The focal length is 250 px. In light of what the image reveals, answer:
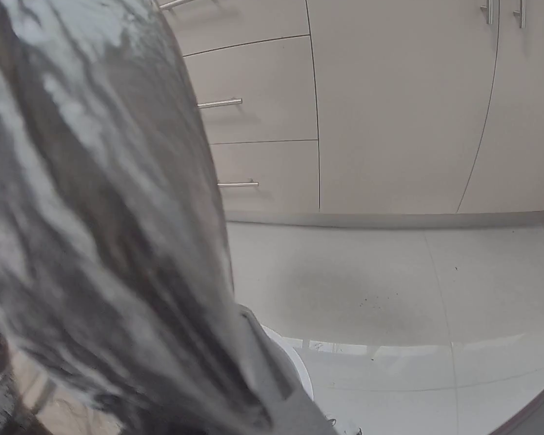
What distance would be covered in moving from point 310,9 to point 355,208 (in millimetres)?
480

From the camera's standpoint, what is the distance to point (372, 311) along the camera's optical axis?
1.968 feet

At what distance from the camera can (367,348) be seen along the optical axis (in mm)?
537

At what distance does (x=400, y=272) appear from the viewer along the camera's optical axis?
2.179 ft

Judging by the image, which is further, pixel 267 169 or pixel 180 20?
pixel 267 169

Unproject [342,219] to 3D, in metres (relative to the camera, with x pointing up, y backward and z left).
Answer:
(-0.008, -0.781, -0.216)

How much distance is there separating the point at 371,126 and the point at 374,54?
0.148 meters

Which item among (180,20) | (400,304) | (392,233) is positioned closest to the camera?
(180,20)

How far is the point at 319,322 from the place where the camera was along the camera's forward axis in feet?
1.962

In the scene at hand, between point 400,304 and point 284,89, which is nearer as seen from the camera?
point 284,89

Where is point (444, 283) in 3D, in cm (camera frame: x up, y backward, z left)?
(-18.2, -61.5, -45.1)

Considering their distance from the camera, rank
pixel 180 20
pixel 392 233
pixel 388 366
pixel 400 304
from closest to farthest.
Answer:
pixel 180 20 < pixel 388 366 < pixel 400 304 < pixel 392 233

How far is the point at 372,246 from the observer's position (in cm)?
73.8

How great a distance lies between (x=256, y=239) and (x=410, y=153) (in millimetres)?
498

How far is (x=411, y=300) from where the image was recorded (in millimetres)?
602

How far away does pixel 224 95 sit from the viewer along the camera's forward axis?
50.1 cm

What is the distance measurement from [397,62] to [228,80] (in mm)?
341

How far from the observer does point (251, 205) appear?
0.726 metres

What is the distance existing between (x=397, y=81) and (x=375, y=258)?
46.1cm

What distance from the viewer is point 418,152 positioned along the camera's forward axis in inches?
20.85

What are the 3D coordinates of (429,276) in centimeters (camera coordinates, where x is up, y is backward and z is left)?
(-16.4, -64.0, -42.0)

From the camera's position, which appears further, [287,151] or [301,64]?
[287,151]

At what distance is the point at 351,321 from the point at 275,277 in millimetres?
226
